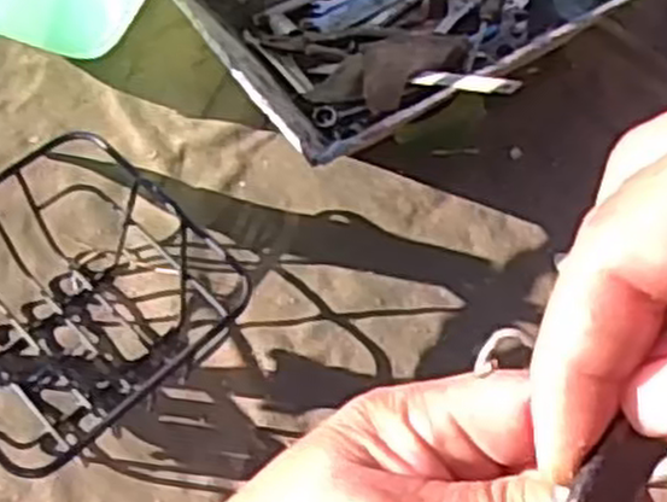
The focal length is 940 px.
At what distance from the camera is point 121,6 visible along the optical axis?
2.775 feet

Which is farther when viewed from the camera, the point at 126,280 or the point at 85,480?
the point at 126,280

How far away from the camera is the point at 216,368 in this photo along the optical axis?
33.47 inches

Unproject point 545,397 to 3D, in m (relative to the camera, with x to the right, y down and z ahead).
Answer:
(0.038, 0.027, 0.175)

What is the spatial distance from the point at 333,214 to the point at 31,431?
1.171ft

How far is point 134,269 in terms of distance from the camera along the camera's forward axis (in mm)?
892

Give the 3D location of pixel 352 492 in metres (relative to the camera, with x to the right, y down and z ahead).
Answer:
(0.005, 0.061, 0.242)

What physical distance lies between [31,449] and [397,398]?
61.8 cm

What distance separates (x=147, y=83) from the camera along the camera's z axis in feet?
3.282

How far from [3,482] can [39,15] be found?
42.3 centimetres

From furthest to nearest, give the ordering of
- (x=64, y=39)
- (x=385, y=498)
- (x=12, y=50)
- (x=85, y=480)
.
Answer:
(x=12, y=50)
(x=64, y=39)
(x=85, y=480)
(x=385, y=498)

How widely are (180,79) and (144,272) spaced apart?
233 millimetres

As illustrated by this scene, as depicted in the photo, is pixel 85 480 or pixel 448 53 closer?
pixel 85 480

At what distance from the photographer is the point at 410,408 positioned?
10.35 inches

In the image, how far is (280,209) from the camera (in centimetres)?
94.2

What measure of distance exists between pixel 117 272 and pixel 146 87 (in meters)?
0.224

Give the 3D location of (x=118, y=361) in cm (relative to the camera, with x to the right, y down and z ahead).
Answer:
(-19.7, 10.1, 85.6)

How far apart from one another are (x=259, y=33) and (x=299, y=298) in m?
0.306

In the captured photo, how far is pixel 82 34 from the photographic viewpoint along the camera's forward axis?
0.876 m

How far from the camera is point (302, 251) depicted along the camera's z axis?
932mm

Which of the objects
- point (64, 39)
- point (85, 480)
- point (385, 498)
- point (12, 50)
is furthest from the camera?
point (12, 50)

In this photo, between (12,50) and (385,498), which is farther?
(12,50)

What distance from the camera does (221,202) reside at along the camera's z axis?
37.00 inches
